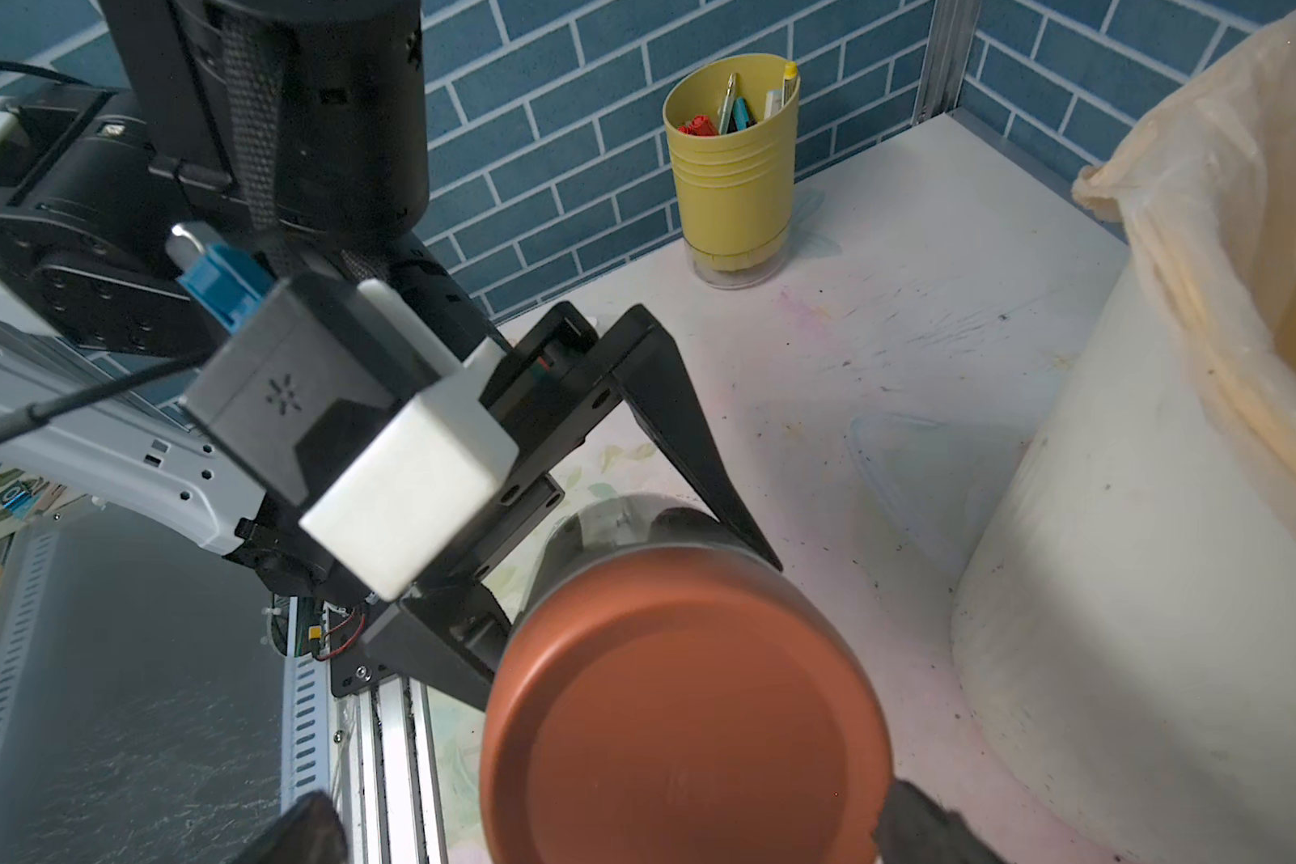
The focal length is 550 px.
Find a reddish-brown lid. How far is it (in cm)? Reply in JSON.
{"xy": [690, 755], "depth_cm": 10.1}
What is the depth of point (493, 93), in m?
0.534
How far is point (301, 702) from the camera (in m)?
0.489
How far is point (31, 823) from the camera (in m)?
0.500
